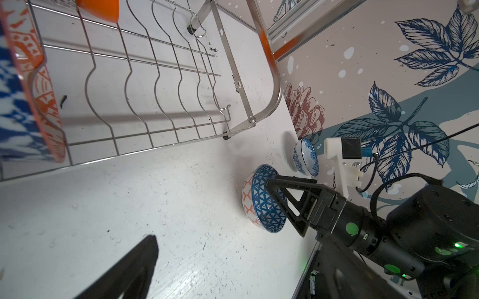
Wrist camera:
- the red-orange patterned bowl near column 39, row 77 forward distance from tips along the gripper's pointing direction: 3.4 inches
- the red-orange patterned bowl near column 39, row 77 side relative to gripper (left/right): Left
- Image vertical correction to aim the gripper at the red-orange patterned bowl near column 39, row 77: Up
